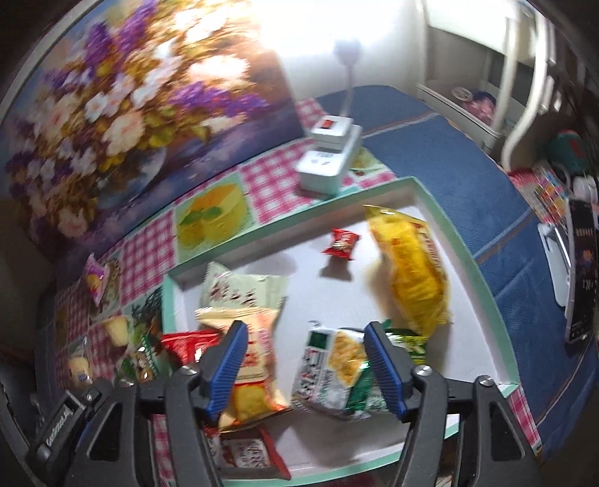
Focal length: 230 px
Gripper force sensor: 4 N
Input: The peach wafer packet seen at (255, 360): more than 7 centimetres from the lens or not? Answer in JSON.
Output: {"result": true}
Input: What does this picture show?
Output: A gripper with blue-padded fingers reaches over a shallow tray of wrapped snacks on a table, with a painting of flowers behind it.
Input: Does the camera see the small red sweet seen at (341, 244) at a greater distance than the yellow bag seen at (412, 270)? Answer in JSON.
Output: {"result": true}
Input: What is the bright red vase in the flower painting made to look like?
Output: The vase isn't red; it looks bluish purple.
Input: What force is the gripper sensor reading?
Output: 4 N
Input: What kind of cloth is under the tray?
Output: A pink and white checked cloth with pictures on it
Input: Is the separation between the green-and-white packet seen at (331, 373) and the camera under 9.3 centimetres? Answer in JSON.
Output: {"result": false}
